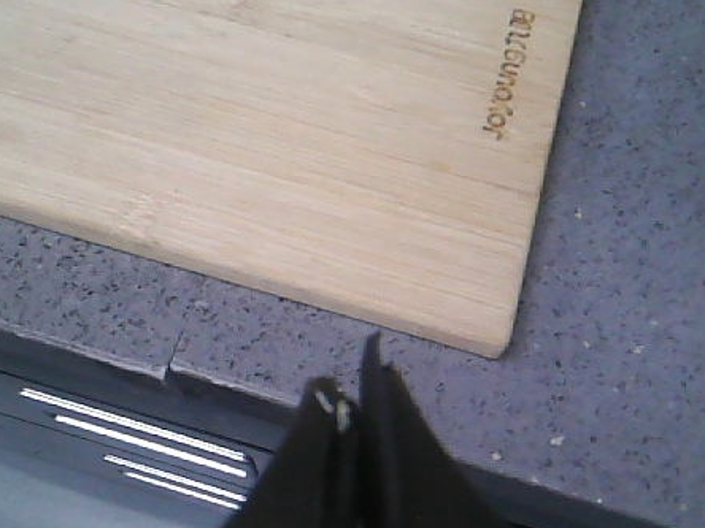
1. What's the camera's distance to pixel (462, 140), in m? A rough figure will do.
0.31
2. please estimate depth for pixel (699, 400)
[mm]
293
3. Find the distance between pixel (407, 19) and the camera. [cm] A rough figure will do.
34
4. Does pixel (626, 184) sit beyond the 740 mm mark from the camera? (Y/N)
N.
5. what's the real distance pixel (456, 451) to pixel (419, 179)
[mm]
102
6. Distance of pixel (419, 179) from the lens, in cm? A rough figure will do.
31
